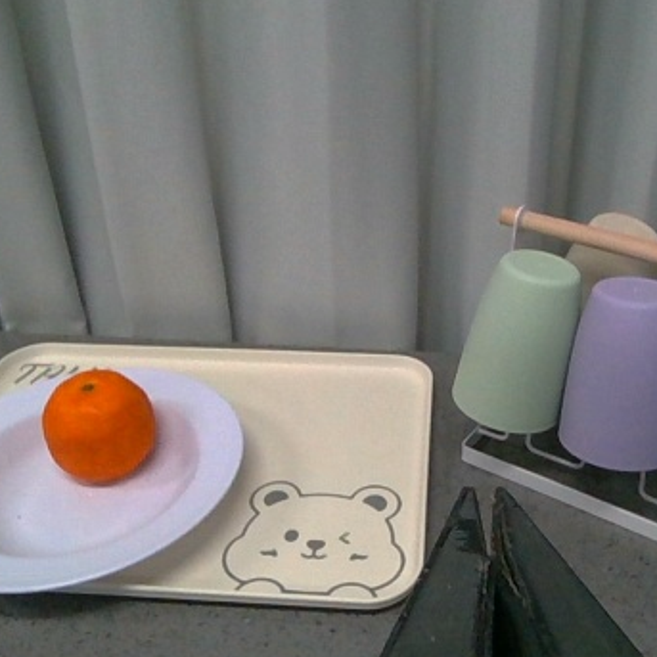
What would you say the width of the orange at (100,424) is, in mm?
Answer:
around 72 millimetres
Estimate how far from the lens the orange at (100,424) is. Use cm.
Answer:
around 50.6 centimetres
